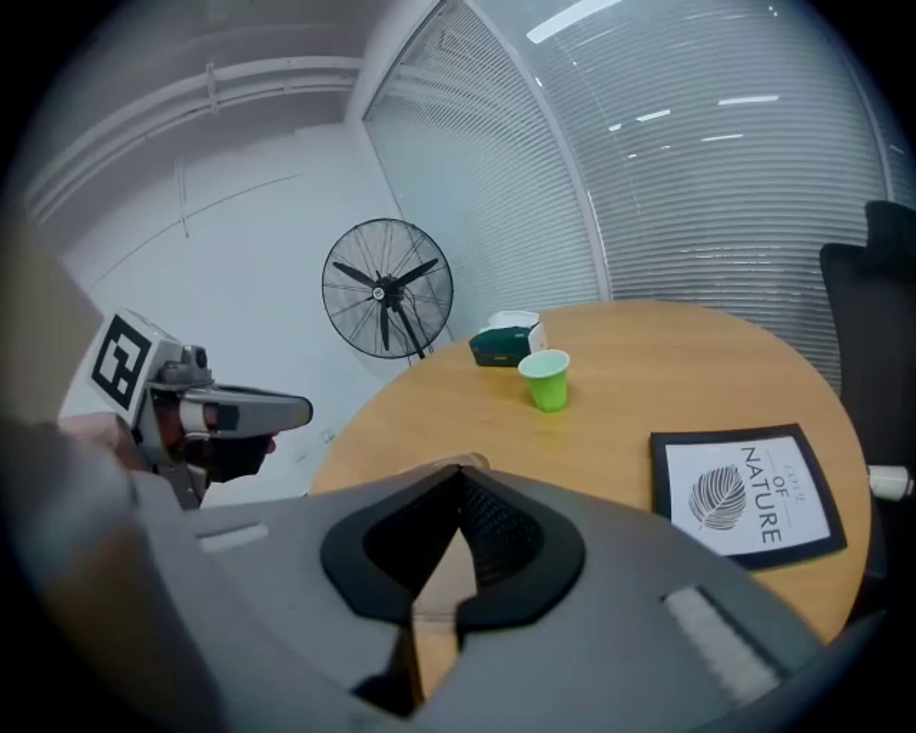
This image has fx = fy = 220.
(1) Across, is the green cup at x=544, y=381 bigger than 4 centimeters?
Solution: yes
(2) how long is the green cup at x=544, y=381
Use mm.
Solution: 96 millimeters
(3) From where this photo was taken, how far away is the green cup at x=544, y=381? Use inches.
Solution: 11.1 inches
